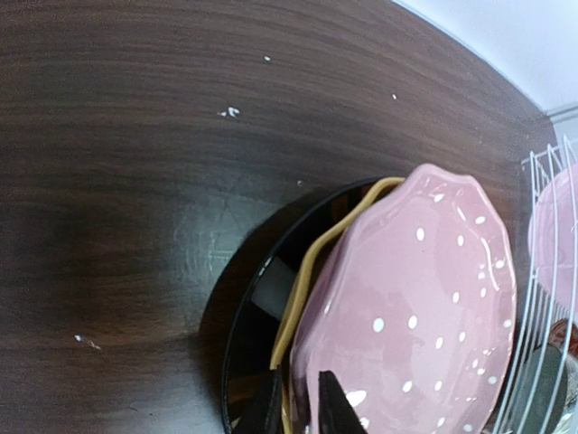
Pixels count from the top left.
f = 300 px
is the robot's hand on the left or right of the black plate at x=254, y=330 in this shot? Right
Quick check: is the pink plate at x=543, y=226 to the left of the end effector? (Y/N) N
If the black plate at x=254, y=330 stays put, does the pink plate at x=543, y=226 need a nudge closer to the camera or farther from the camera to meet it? Closer
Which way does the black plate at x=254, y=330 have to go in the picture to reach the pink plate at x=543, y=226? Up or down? Up
